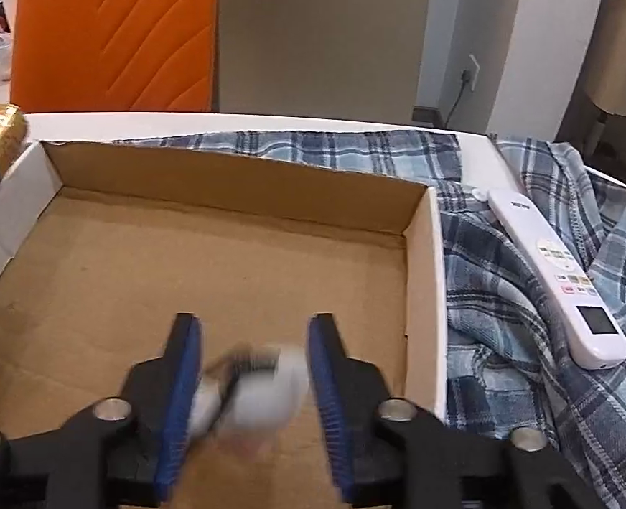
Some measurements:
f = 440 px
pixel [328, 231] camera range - 25.0 cm.
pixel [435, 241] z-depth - 19.9 cm.
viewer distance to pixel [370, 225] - 24.7 cm.
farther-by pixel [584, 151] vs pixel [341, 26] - 67.9 cm.
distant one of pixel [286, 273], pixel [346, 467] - Pixel [286, 273].
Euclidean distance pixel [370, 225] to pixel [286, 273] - 5.5 cm.
